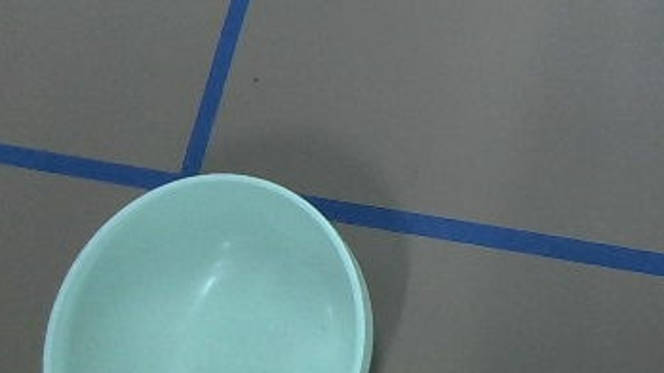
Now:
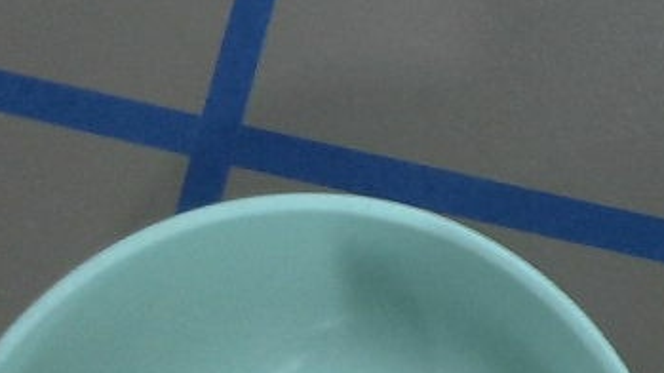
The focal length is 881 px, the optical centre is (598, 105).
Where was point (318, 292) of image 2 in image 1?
[220, 240]
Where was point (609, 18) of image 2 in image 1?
[372, 110]
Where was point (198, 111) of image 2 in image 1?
[178, 171]
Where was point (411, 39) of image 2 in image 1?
[277, 126]
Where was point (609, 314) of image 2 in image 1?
[368, 255]
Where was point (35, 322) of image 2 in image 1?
[93, 244]
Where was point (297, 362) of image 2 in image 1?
[213, 279]
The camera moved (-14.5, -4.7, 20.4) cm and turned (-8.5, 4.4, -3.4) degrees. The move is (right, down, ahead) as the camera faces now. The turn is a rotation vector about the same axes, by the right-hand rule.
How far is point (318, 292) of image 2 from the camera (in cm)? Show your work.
In image 1: (220, 240)
Lens distortion: small
Without the rotation = (220, 240) rotated by (8.5, -4.4, 3.4) degrees = (137, 86)
Disparity in y = 86 − 292 = -206 px
Pixels from centre = 86 − 105 = -19 px
Depth = (focal length × move down − pixels from centre × move ahead) / disparity = (881 × (-4.7) − (-19) × 20.4) / (-206) = (-4140.7 − (-387.6)) / (-206) = -3753.1 / (-206) = 18.2 cm
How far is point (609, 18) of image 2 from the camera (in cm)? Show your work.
In image 1: (372, 110)
Lens distortion: small
Without the rotation = (372, 110) rotated by (8.5, -4.4, 3.4) degrees = (299, -39)
Disparity in x = 299 − 609 = -310 px
Pixels from centre = 299 − 598 = -299 px
Depth = (focal length × move right − pixels from centre × move ahead) / disparity = (881 × (-14.5) − (-299) × 20.4) / (-310) = (-12774.5 − (-6099.6)) / (-310) = -6674.9 / (-310) = 21.5 cm
